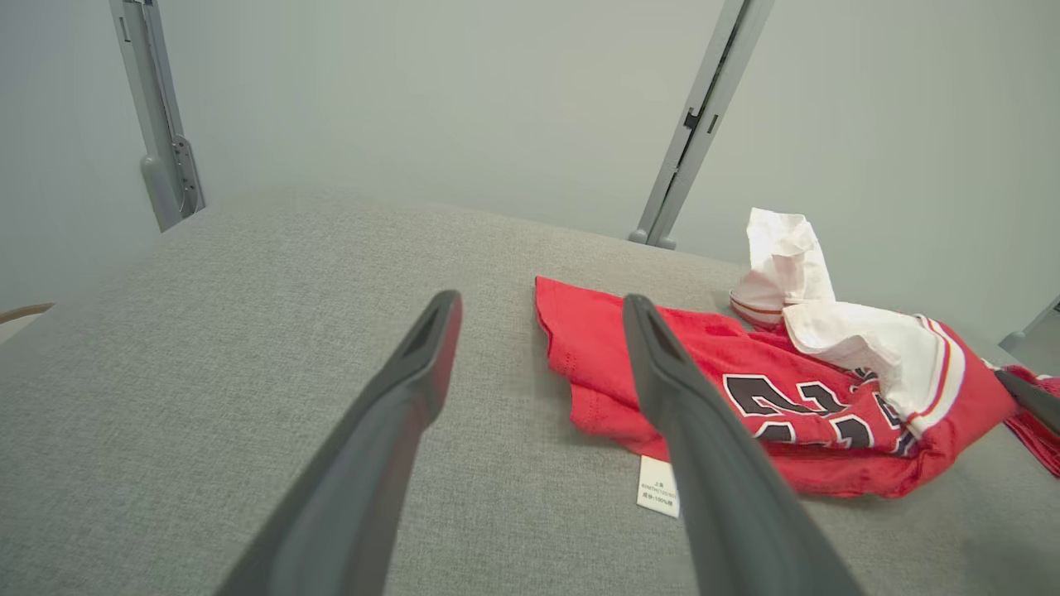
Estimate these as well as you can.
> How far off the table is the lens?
about 232 mm
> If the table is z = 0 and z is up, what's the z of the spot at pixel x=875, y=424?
about 37 mm
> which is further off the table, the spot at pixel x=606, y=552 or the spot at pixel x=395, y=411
the spot at pixel x=395, y=411
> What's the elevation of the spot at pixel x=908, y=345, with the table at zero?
about 61 mm
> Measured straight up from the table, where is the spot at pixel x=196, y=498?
about 0 mm
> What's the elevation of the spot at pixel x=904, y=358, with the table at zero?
about 57 mm
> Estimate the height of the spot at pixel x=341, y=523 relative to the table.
about 170 mm
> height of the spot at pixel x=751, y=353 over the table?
about 23 mm
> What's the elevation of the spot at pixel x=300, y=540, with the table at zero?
about 171 mm
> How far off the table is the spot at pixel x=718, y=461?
about 177 mm
